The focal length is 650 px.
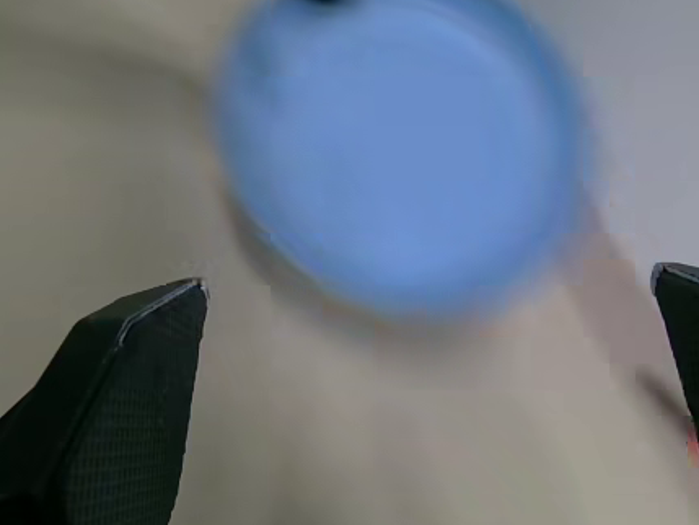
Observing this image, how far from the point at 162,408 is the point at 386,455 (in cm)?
24.0

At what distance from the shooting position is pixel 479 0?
34.5 centimetres

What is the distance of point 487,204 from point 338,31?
0.397 ft

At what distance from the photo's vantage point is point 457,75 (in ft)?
1.138

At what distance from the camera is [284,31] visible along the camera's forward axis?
33.3 cm

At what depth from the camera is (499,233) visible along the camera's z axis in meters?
0.334

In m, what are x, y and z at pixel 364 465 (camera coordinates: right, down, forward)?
(0.007, 0.093, 0.296)

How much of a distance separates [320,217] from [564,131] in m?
0.143

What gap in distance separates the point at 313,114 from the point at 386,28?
6.4 centimetres

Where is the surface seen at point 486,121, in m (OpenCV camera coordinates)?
(0.074, -0.076, 0.345)

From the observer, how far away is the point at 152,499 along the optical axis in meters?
0.078

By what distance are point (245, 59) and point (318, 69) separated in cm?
3.8

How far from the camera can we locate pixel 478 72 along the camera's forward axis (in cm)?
34.8

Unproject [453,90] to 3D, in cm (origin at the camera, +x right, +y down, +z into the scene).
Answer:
(5.6, -9.3, 34.6)

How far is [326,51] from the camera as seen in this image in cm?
33.8

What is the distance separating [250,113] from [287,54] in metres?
0.038

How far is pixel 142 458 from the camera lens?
7.6 cm

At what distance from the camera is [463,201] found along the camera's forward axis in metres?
0.335
